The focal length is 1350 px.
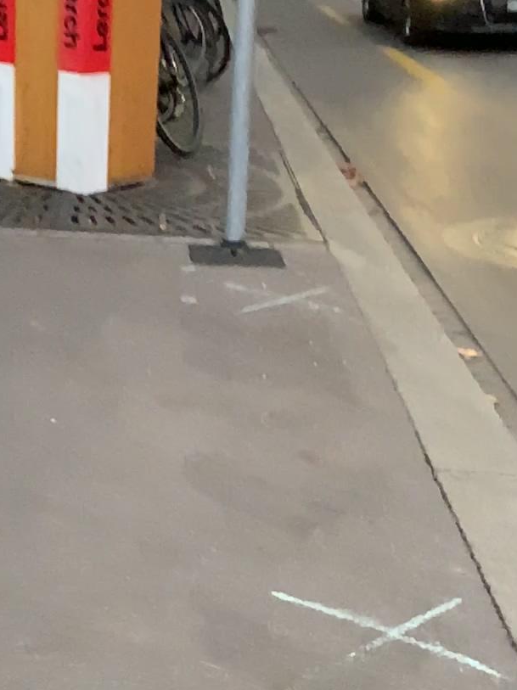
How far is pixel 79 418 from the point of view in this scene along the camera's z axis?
3.23 m

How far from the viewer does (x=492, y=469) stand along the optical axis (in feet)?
10.4

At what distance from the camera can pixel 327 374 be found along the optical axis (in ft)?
12.2

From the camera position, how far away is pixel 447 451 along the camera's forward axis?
3240 millimetres

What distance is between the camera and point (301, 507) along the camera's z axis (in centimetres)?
285

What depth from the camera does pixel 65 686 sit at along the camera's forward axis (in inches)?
84.2

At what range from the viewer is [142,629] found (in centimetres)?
233
